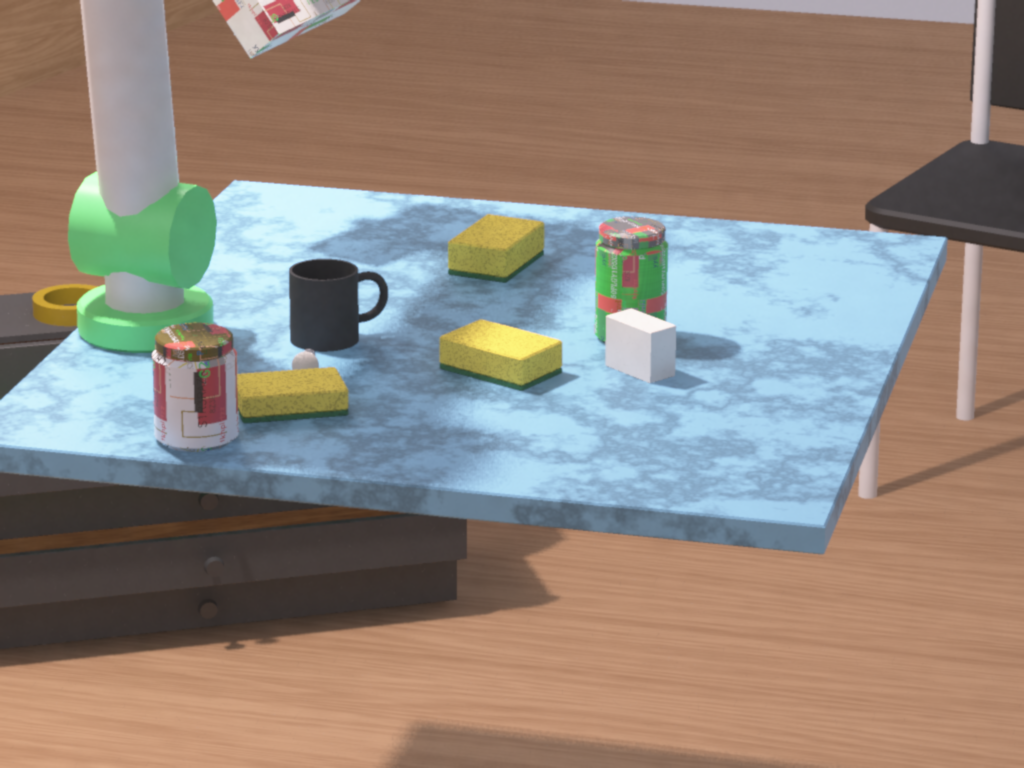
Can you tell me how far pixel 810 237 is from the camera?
13.723 ft

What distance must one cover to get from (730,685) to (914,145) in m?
2.561

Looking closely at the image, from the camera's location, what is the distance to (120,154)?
3.749m

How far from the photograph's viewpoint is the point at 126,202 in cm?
377.2

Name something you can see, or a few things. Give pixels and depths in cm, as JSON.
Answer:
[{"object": "sponge", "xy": [496, 248], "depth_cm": 401.5}]

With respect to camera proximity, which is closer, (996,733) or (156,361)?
(156,361)

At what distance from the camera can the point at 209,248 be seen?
151.52 inches

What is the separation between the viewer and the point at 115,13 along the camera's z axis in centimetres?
367.8

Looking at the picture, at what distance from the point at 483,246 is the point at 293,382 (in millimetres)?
446

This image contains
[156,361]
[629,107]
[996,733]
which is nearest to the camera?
[156,361]

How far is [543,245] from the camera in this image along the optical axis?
4110 millimetres

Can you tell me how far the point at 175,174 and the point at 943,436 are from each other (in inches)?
87.20

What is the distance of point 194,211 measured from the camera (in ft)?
12.479

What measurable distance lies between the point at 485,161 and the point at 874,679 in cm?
242.5

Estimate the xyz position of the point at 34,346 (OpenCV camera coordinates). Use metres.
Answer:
(-0.639, -0.050, 4.854)

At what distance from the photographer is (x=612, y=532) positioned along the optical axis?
3.433 m

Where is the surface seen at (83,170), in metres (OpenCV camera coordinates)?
(-0.829, -0.413, 7.024)

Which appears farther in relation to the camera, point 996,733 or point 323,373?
point 996,733
